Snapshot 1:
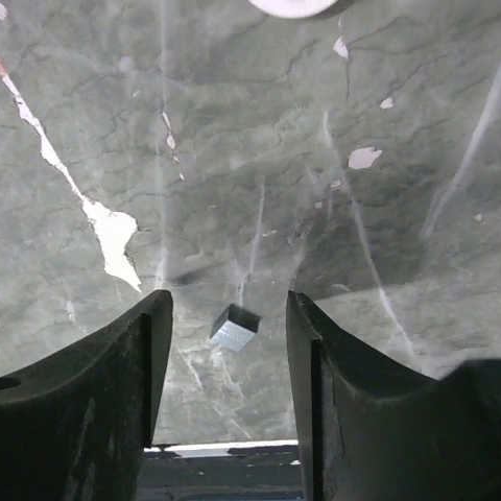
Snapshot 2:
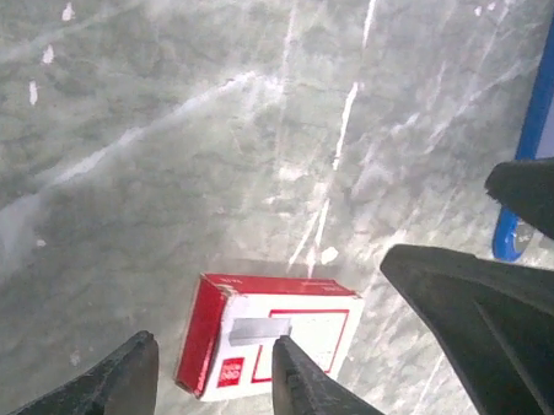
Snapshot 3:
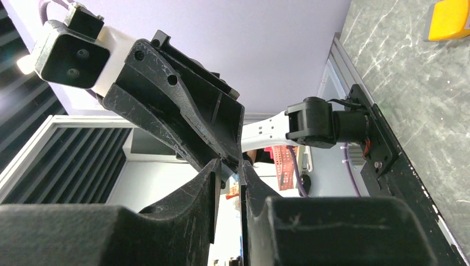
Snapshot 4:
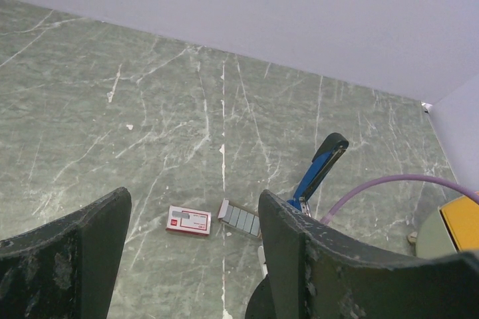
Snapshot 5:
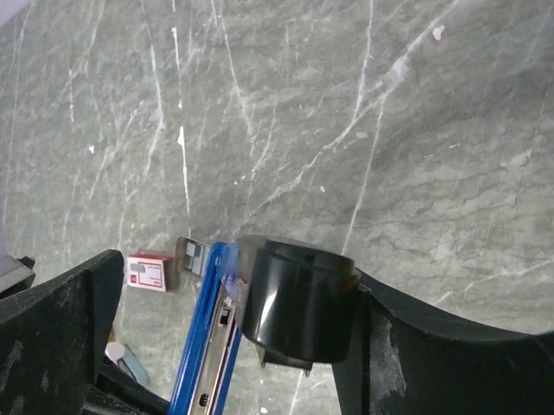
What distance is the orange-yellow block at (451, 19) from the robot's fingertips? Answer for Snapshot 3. 0.300 metres
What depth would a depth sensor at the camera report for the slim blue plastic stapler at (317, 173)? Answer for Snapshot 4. 0.467 metres
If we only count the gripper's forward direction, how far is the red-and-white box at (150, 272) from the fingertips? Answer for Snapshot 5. 0.153 metres
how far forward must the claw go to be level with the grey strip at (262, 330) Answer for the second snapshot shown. 0.016 metres
